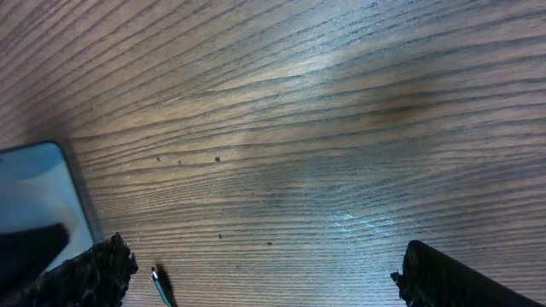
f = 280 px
Please tell me the depth of the surface at (415, 206) as seen from the camera. No need to be exact. Don't use digits.
Six inches
Tell me the distance from the viewpoint to the surface at (341, 77). No need to be exact. Don't use digits.
Six inches
am i right that the surface at (240, 191) is further from camera than the surface at (33, 111)
True or false?
False
Need depth of the surface at (119, 158) from the camera. No need to be exact. Don't use digits.
Eight inches
